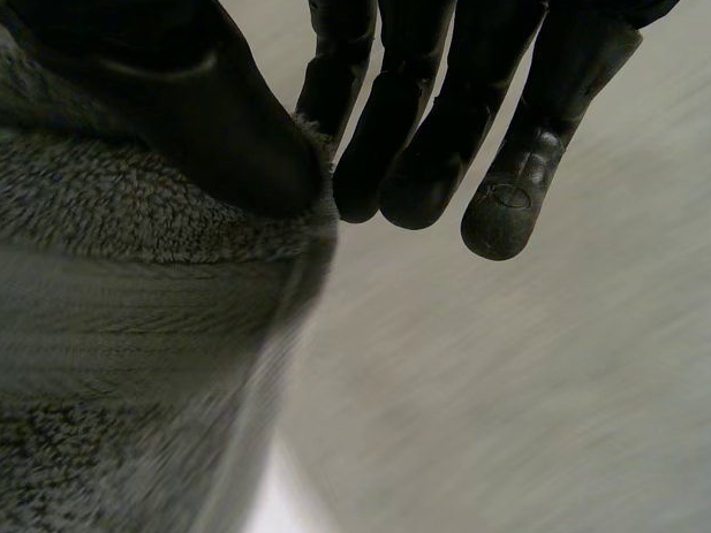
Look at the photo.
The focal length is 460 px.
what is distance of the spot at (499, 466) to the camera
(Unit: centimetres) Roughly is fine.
54 centimetres

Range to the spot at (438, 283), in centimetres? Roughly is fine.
55 centimetres

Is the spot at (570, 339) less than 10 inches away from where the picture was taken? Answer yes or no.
No

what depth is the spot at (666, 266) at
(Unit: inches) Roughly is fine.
20 inches

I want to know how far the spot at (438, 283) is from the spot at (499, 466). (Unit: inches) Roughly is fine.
9 inches

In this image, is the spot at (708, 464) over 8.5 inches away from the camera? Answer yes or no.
Yes

